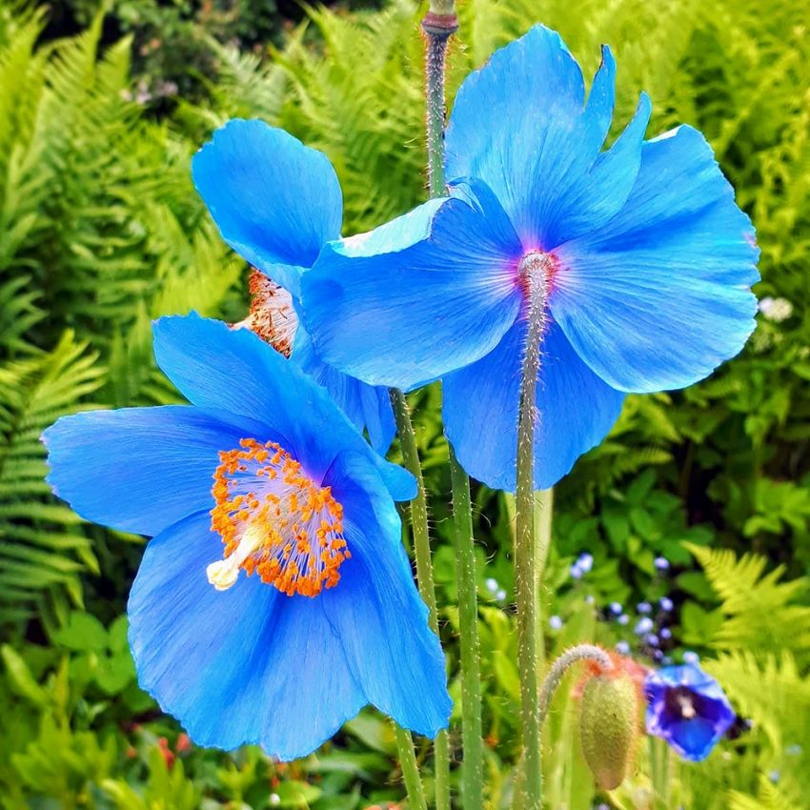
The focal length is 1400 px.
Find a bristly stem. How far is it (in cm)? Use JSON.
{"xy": [467, 641], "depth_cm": 30.8}
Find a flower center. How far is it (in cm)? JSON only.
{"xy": [274, 522], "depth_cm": 31.7}
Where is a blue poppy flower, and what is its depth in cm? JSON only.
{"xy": [588, 247], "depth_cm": 29.9}
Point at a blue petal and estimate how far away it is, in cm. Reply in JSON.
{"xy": [383, 607], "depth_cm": 29.6}
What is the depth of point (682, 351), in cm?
29.3
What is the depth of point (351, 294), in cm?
27.6
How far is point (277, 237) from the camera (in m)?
0.302
